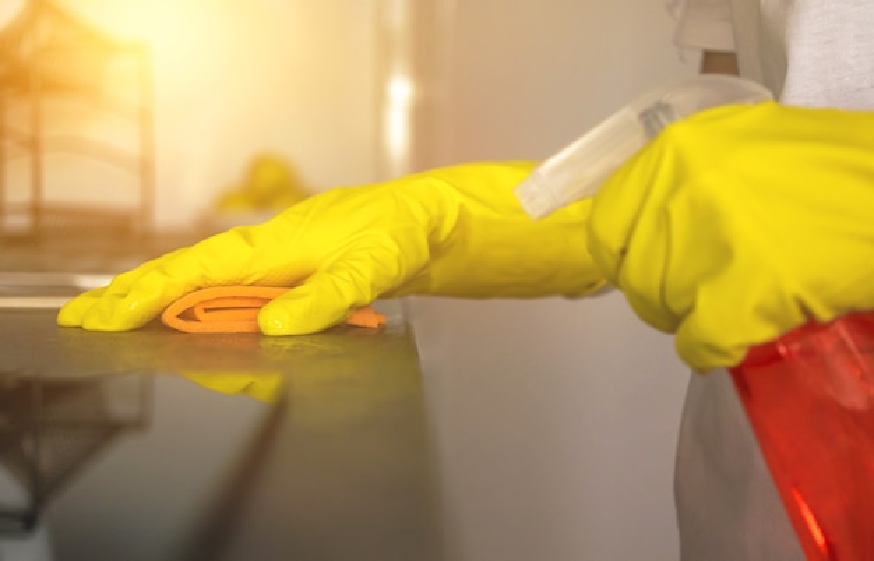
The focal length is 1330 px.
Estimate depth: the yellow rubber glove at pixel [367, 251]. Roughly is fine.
65 centimeters
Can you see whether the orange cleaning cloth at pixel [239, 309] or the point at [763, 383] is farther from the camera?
the orange cleaning cloth at pixel [239, 309]
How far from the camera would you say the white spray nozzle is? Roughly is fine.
53 centimeters
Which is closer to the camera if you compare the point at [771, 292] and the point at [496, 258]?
the point at [771, 292]
